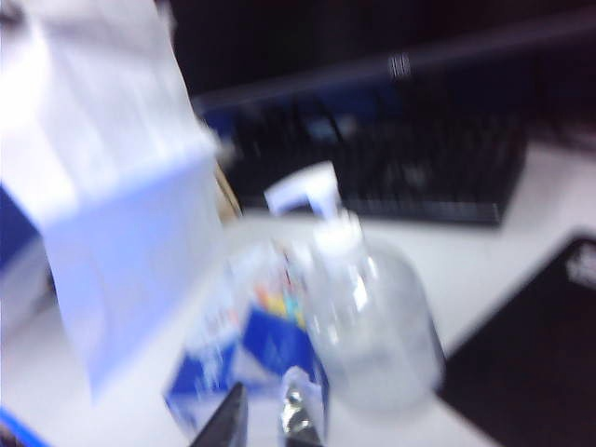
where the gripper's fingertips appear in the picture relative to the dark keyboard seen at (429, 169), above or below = below
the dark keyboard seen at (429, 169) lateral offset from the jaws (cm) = right 13.5
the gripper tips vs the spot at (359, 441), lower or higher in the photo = higher
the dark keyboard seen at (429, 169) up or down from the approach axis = down
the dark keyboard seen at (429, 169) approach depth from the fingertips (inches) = 13.9
